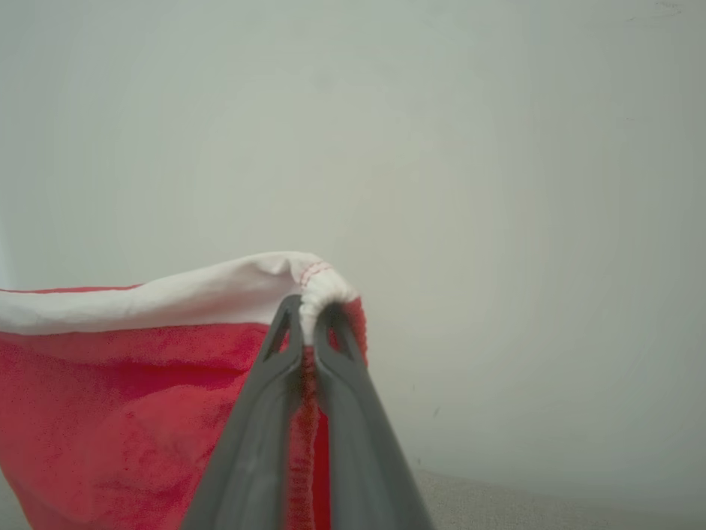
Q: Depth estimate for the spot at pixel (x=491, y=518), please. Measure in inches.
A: 12.7 in
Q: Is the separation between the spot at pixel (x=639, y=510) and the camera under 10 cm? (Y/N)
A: N
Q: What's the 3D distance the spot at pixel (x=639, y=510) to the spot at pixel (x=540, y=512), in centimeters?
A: 9.4 cm
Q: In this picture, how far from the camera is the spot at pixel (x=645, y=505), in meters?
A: 0.342 m
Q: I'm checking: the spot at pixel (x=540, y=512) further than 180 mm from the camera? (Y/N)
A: Y
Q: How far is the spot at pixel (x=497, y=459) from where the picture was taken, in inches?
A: 15.3 in
